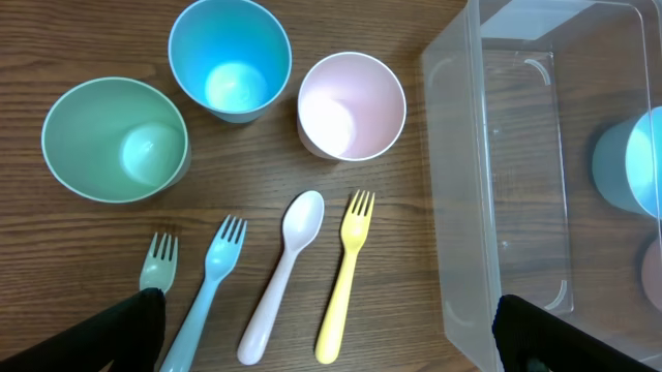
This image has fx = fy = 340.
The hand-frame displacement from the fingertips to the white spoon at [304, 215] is 24 millimetres to the left, 81 millimetres down and 185 millimetres forward.
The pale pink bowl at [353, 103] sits 228 millimetres from the gripper's fingertips.
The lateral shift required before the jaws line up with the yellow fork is 26 millimetres to the right.
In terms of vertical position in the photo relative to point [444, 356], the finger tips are further up.
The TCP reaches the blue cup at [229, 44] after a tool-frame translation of 81 millimetres to the left, 57 millimetres up and 216 millimetres forward.
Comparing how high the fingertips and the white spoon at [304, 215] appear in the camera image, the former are lower.
